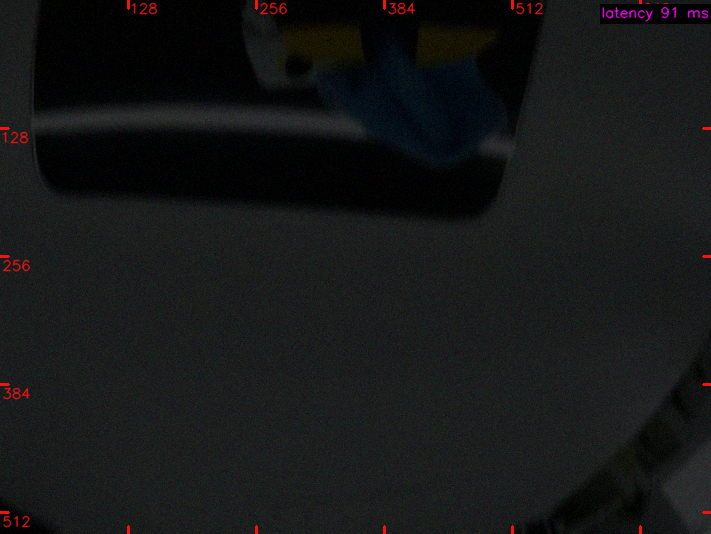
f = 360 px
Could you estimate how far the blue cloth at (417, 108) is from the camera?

About 10.0 centimetres

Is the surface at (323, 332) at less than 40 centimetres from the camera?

Yes

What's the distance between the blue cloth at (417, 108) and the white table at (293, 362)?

About 16.1 centimetres

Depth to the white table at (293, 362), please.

About 20.7 centimetres

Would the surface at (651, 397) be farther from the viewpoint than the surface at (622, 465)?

No

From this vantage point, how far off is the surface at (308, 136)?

About 13.6 centimetres

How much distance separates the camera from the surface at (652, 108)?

About 15.0 centimetres

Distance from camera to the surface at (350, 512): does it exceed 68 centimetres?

No

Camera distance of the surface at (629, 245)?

About 20.6 centimetres

